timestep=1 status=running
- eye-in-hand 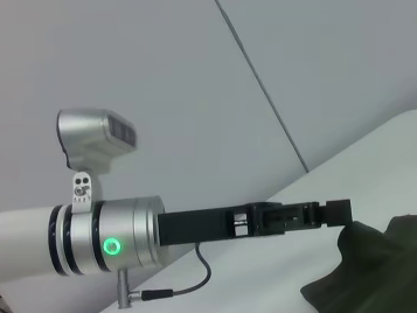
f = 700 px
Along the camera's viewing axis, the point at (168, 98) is 875 mm out.
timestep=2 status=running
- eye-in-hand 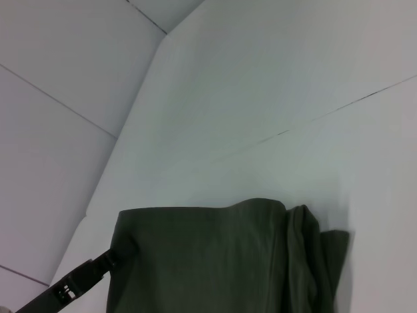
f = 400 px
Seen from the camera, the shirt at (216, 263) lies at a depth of 422 mm.
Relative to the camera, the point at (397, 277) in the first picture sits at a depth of 547 mm.
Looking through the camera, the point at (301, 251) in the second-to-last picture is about 715 mm away.
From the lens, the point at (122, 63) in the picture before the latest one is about 854 mm away.
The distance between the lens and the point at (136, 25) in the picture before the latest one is 850 mm.
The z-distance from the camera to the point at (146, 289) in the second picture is 473 mm.
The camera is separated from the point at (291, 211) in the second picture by 371 mm.
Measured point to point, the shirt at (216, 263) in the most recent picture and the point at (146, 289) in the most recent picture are 105 mm apart.
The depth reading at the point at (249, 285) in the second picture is 373 mm.
